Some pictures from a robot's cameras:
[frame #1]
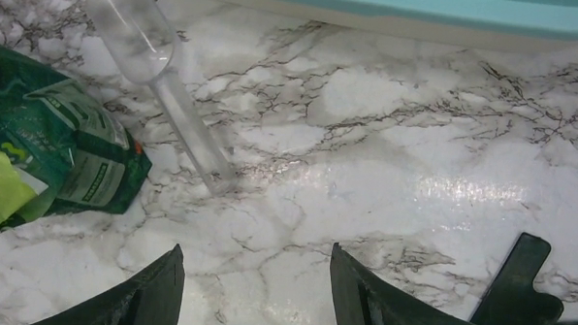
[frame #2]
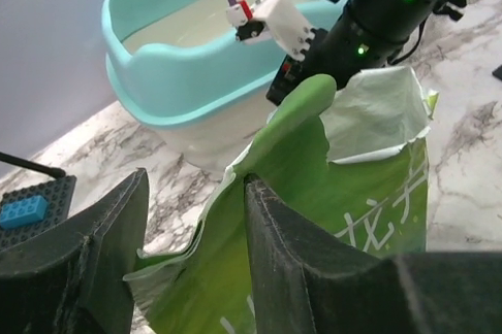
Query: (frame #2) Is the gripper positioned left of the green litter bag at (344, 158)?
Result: yes
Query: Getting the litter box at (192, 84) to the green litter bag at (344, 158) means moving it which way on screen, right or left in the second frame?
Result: right
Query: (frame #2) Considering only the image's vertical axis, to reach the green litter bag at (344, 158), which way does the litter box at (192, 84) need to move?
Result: down
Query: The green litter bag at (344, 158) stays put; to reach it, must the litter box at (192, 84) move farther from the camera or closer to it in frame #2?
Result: closer
